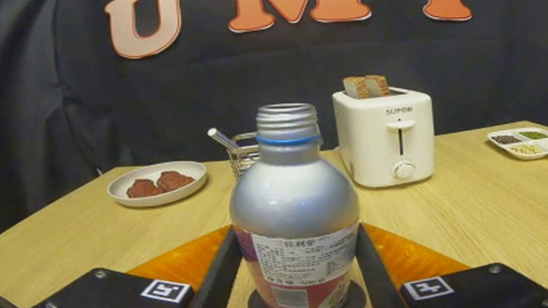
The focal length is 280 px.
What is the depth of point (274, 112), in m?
0.117
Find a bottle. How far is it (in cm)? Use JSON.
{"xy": [294, 196], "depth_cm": 11.1}
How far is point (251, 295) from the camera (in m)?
0.190
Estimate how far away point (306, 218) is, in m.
0.109
